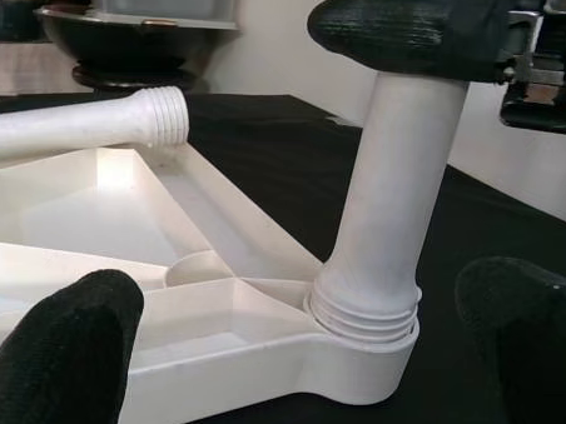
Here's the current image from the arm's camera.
1. Which is more close to camera, the spot at pixel (209, 320) or the spot at pixel (49, 5)?
a: the spot at pixel (49, 5) b: the spot at pixel (209, 320)
b
2. Find which of the socket at (363, 348) and the spot at pixel (16, 285) lies farther from the camera.
a: the spot at pixel (16, 285) b: the socket at (363, 348)
a
3. Tell me whether the spot at pixel (343, 257) is closer to the camera than the spot at pixel (20, 420).
a: Yes b: No
b
4. Roughly how far is the socket at (363, 348) from the spot at pixel (20, 420) in the actual scene?
a: 9.0 centimeters b: 18.5 centimeters c: 2.2 centimeters d: 4.4 centimeters
b
5. the spot at pixel (360, 250) further than 13 centimeters from cam
a: No b: Yes
b
6. Tell me the distance from the viewpoint to the spot at pixel (410, 178).
a: 6.6 centimeters b: 11.7 centimeters c: 20.9 centimeters d: 3.7 centimeters
c
